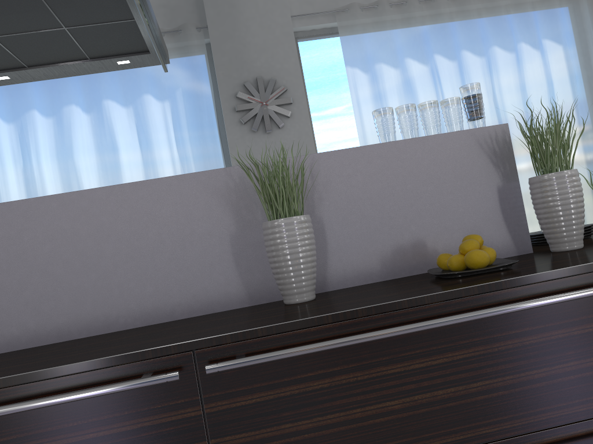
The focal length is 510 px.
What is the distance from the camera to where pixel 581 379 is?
1221 millimetres

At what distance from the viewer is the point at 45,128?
14.5ft

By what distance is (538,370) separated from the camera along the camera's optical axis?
3.97ft

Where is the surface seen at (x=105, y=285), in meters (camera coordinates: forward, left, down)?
(1.57, 0.58, 0.19)

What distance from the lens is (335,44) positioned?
4959 mm

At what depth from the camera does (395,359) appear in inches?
46.3

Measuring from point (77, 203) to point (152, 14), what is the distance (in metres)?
0.94

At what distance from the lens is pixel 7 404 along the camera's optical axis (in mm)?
1082

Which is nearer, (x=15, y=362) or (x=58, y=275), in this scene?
(x=15, y=362)

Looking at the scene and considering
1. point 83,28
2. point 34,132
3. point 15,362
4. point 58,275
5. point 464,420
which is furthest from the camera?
point 34,132

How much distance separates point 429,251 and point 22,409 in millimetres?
1219

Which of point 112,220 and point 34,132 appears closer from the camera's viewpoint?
point 112,220

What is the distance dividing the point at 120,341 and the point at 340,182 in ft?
2.68

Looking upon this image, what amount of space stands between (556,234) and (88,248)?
1.44 meters

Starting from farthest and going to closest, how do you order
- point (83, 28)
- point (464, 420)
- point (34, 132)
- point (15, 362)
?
point (34, 132) → point (83, 28) → point (15, 362) → point (464, 420)

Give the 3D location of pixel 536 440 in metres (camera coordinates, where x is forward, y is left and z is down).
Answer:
(1.20, -0.56, 0.51)

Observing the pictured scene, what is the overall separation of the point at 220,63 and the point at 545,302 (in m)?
3.93

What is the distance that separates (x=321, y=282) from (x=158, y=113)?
3366 millimetres

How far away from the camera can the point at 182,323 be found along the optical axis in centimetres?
147

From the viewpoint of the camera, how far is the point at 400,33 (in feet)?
15.9

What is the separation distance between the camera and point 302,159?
1.66 m

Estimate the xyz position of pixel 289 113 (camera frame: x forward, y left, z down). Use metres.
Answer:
(4.54, 0.06, -0.96)

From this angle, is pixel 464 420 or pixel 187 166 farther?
pixel 187 166
